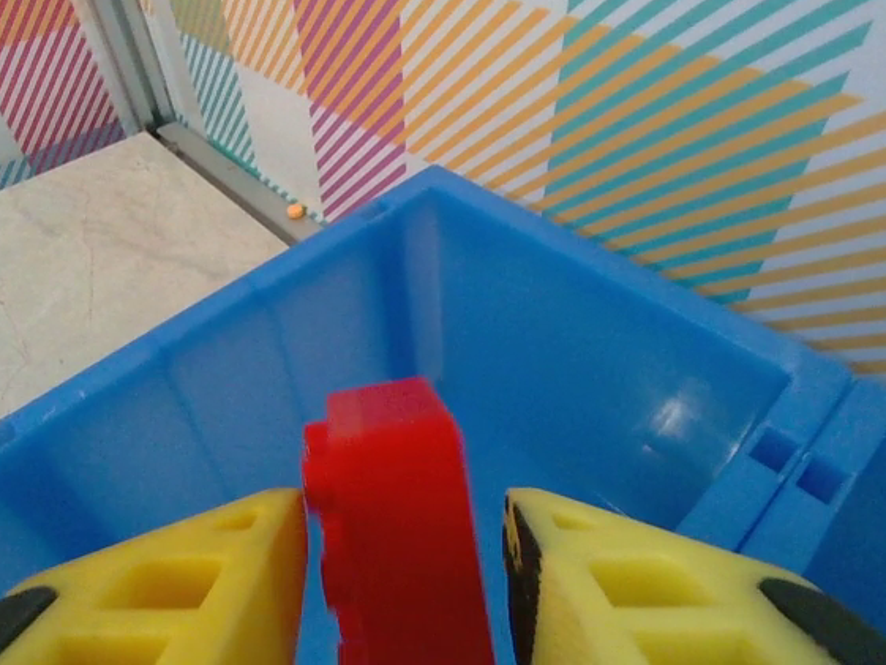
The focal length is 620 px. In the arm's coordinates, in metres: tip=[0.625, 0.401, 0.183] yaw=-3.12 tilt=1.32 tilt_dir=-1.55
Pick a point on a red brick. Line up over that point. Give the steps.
Red brick: at (389, 525)
Going straight down, the gripper lands at: (405, 522)
Error right in the image ≈ -0.002 m
Error up in the image ≈ -0.006 m
Image right, in the arm's axes = (cos(yaw), sin(yaw)) = (cos(-3.12), sin(-3.12)) = (-1.000, -0.022)
Image up, in the arm's axes = (-sin(yaw), cos(yaw)) = (0.022, -1.000)
Move = error right · image right + error up · image up = -0.002 · (-1.000, -0.022) + (-0.006) · (0.022, -1.000) = (0.002, 0.006) m
New position = tip + move = (0.625, 0.401) + (0.002, 0.006) = (0.627, 0.407) m
Length of the move = √(0.002² + 0.006²) = 0.006 m
Already lined up (within 0.02 m)? 0.006 < 0.02, so yes
